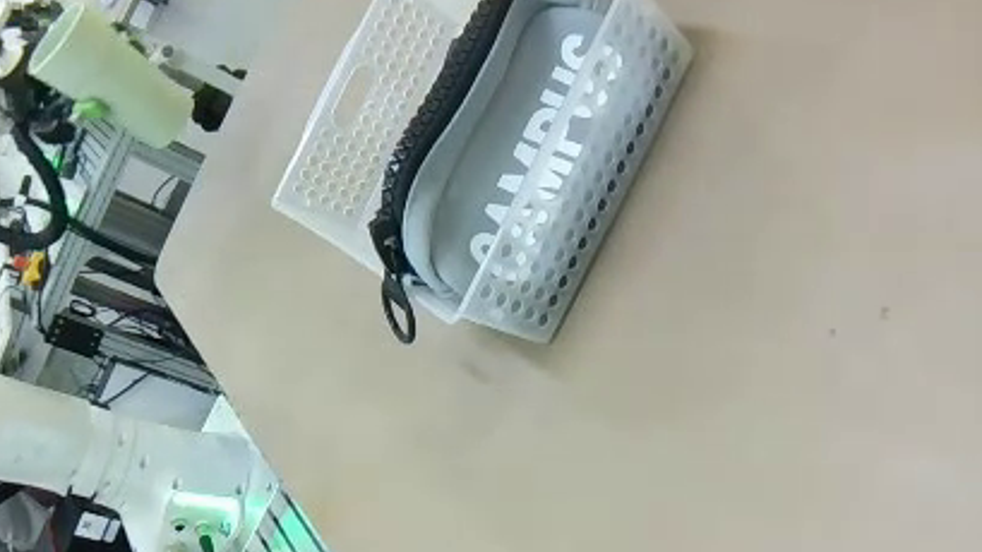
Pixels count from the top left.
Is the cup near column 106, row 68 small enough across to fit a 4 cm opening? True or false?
False.
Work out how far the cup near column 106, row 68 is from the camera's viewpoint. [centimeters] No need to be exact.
That's 81 cm.
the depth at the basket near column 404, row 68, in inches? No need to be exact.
I'd say 27 in.
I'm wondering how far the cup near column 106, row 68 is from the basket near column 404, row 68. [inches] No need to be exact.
Best guess: 13 in.
